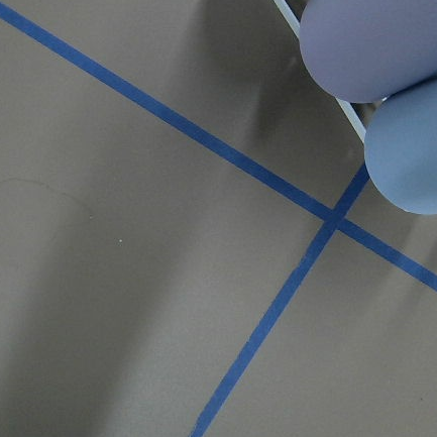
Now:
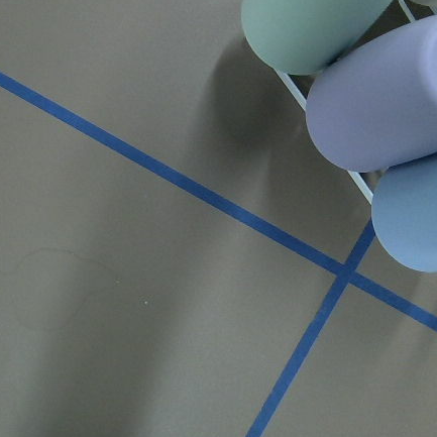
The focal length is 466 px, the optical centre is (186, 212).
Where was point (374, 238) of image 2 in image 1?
[367, 182]
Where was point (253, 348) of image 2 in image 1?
[232, 294]
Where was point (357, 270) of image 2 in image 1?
[347, 217]
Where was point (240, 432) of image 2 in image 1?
[214, 380]
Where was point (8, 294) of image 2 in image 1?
out of view
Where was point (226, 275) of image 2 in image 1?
[207, 215]
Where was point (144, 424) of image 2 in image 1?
[114, 367]
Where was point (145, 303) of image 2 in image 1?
[120, 241]
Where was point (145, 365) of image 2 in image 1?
[117, 307]
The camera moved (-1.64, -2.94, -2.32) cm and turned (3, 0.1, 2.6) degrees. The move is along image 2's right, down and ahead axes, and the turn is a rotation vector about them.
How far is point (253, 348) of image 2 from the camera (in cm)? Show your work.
Same point in image 1: (232, 294)
Lens distortion: small
Corrected for the turn = (232, 294) rotated by (-3, -0.1, -2.6) degrees = (236, 317)
Parallax in y = 317 - 348 = -31 px
Pixels from centre = 317 - 212 = 105 px
Depth = (focal length * move down - pixels from centre * move ahead) / parallax = (466 * (-2.94) - 105 * (-2.32)) / (-31) = (-1370.04 - (-243.6)) / (-31) = -1126.44 / (-31) = 36.3 cm
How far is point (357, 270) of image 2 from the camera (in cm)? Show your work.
Same point in image 1: (347, 217)
Lens distortion: small
Corrected for the turn = (347, 217) rotated by (-3, -0.1, -2.6) degrees = (347, 234)
Parallax in y = 234 - 270 = -36 px
Pixels from centre = 234 - 212 = 22 px
Depth = (focal length * move down - pixels from centre * move ahead) / parallax = (466 * (-2.94) - 22 * (-2.32)) / (-36) = (-1370.04 - (-51.04)) / (-36) = -1319 / (-36) = 36.6 cm
